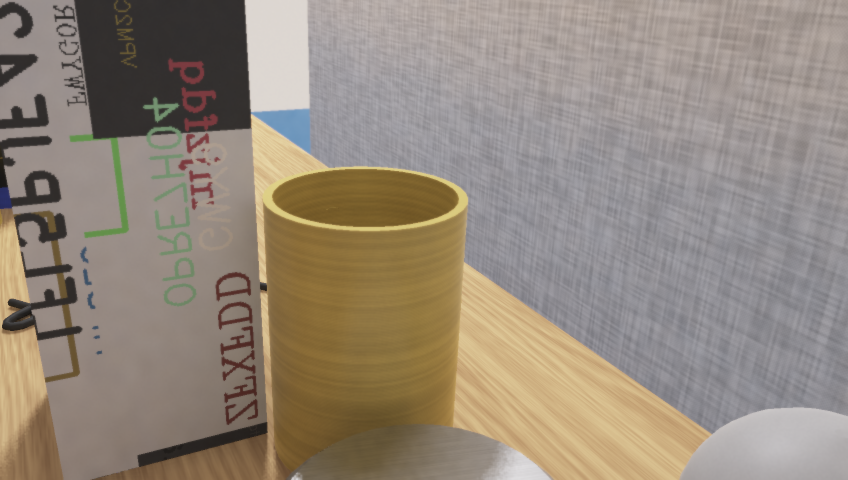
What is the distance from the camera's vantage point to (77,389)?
0.728ft

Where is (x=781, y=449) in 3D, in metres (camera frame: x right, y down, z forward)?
(0.085, 0.050, 0.165)

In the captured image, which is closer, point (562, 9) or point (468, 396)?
point (468, 396)

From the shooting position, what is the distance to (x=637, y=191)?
58.8 centimetres

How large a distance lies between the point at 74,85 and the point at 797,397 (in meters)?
0.486

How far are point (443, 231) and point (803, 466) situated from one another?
111 millimetres

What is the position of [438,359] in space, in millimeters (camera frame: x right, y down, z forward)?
(5, 39, 229)

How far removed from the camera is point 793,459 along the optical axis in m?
0.162

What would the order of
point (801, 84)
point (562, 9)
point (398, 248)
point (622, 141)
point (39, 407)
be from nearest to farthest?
point (398, 248) < point (39, 407) < point (801, 84) < point (622, 141) < point (562, 9)

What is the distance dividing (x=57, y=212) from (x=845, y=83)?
17.16 inches

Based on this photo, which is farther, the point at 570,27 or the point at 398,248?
the point at 570,27

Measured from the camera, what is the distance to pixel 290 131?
4.347 m

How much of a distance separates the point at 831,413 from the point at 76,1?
0.225 metres

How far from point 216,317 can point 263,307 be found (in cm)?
12.2

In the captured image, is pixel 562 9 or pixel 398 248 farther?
pixel 562 9

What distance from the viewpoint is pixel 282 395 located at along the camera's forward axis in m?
0.235

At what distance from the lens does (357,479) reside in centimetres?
19.1

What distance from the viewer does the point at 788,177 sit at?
1.529 ft

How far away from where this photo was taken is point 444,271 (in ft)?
0.715

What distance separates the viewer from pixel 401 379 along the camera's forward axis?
22.2 cm

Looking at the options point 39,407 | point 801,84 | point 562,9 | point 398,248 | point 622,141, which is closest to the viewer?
point 398,248

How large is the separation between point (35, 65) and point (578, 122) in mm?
520

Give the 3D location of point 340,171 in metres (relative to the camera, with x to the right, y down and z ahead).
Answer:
(-0.031, -0.025, 0.257)
